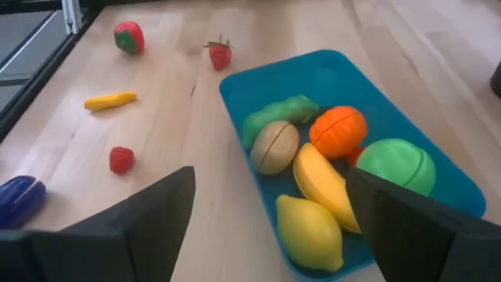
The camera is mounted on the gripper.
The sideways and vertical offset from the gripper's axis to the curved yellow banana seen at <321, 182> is 4.8 cm to the right and 5.0 cm down.
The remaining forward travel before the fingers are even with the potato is 11.3 cm.
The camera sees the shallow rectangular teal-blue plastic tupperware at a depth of 27.0 cm.
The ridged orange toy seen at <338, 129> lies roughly 13.6 cm from the fingertips.
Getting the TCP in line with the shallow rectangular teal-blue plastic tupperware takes 6.3 cm to the right and 2.5 cm up.
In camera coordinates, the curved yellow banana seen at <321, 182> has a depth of 20.8 cm.
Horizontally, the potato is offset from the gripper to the right.
